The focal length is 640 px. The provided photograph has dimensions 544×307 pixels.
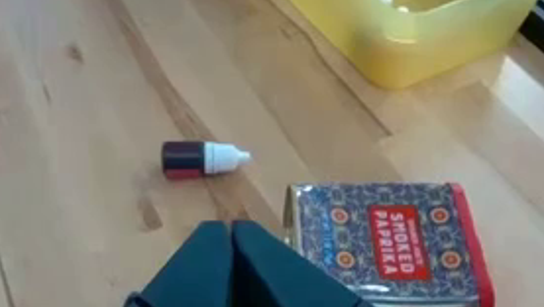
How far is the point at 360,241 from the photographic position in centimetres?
28.9

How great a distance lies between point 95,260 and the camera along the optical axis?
323 mm

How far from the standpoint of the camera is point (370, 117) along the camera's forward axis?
15.66 inches

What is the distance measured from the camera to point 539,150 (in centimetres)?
38.8

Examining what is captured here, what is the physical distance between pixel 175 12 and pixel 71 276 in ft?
0.703

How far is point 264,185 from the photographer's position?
1.180ft

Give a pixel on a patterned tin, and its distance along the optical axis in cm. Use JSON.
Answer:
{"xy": [389, 252], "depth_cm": 28.6}

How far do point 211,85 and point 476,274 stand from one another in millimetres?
200

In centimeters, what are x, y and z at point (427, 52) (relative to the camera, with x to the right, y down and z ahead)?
(9.0, -6.0, 39.7)

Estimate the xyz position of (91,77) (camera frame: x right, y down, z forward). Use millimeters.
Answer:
(-119, -50, 407)

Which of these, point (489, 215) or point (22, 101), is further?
point (22, 101)

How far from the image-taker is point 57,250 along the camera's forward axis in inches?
12.78

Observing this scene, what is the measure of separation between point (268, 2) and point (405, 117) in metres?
0.135

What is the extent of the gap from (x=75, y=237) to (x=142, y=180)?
5.0 centimetres

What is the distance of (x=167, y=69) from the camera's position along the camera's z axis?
0.414 meters

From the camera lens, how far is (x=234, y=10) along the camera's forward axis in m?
0.455

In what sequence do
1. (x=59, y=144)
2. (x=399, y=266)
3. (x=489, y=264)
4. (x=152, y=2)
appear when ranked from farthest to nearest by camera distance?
(x=152, y=2), (x=59, y=144), (x=489, y=264), (x=399, y=266)

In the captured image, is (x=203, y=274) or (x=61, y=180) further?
(x=61, y=180)
